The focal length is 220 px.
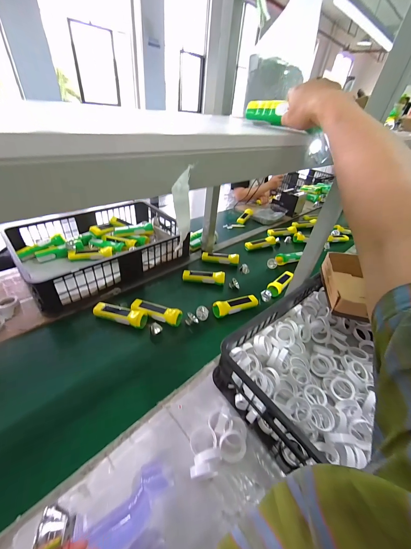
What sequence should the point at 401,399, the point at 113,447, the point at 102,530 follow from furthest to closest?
1. the point at 113,447
2. the point at 102,530
3. the point at 401,399

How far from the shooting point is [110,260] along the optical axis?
0.73 m

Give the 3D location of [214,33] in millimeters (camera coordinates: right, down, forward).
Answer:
(26, -666, 615)

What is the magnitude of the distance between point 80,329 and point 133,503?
55.7cm

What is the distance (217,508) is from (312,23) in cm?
115.9

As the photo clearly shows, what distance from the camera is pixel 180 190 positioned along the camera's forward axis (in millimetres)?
234

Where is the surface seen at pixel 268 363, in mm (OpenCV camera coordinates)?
(172, 242, 606)

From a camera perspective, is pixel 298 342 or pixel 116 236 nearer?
pixel 298 342

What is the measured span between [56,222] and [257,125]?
2.908ft

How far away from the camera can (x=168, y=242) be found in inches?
34.92

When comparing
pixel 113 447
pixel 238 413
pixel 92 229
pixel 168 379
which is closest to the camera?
pixel 113 447

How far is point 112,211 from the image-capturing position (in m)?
1.08

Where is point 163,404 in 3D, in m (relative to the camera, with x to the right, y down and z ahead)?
(-0.098, 0.303, 0.521)

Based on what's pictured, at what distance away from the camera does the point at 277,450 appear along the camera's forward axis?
465 millimetres

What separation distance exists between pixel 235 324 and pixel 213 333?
0.09 metres

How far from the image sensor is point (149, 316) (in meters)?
0.72

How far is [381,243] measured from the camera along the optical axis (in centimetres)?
20.5

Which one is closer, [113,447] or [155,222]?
[113,447]

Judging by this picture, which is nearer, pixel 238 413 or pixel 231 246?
pixel 238 413

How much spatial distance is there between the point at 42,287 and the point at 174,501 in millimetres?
598

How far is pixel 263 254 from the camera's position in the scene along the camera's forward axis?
121.4 centimetres

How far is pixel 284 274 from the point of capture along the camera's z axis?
94.6 cm

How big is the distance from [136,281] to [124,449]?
52.7 cm
